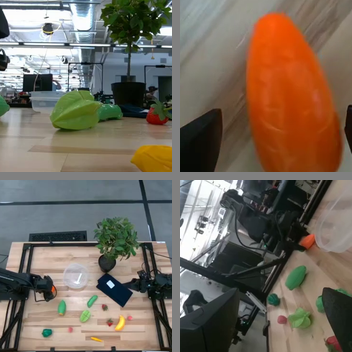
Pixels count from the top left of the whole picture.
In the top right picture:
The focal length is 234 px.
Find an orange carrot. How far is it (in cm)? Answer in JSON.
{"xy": [291, 103], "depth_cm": 9.2}
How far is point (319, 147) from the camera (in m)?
0.095
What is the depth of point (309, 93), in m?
0.093
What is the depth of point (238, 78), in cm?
12.2
